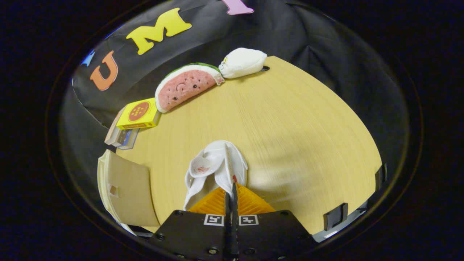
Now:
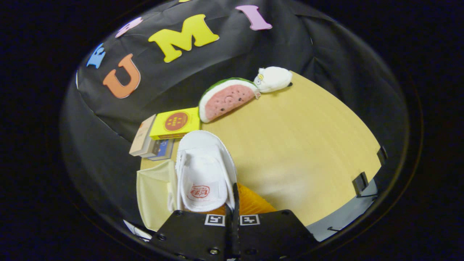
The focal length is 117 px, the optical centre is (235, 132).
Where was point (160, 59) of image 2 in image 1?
[134, 53]
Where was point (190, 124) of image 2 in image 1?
[148, 115]
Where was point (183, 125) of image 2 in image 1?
[142, 115]
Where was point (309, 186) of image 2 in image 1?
hidden
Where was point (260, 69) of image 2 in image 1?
[229, 53]
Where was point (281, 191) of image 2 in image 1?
hidden
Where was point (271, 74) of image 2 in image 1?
[237, 57]
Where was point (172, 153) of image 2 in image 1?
[134, 144]
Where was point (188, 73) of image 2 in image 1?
[159, 63]
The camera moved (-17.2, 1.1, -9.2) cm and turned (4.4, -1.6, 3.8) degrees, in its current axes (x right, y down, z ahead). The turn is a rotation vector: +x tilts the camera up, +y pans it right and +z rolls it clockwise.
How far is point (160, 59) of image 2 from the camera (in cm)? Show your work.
Match in image 1: (134, 53)
Lens distortion: too large to triangulate
Estimated depth ≈ 43.8 cm
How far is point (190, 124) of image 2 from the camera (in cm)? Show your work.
Match in image 1: (148, 115)
Lens distortion: too large to triangulate
Estimated depth ≈ 50.1 cm
